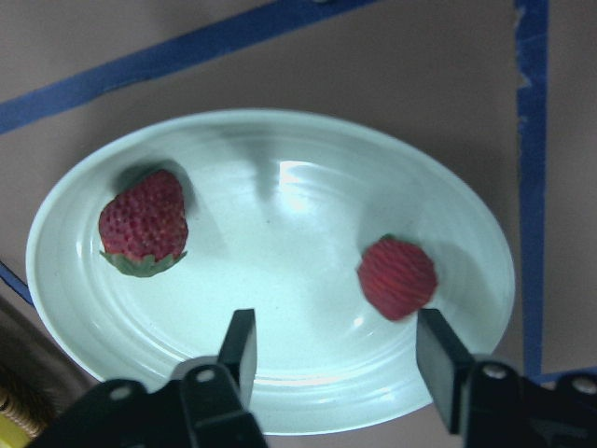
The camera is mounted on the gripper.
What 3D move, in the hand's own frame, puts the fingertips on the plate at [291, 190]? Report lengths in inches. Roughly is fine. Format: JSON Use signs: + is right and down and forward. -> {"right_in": -1, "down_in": -2, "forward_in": 1}
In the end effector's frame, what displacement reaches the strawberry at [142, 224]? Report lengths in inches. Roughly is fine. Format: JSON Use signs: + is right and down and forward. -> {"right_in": -3, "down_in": -2, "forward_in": 0}
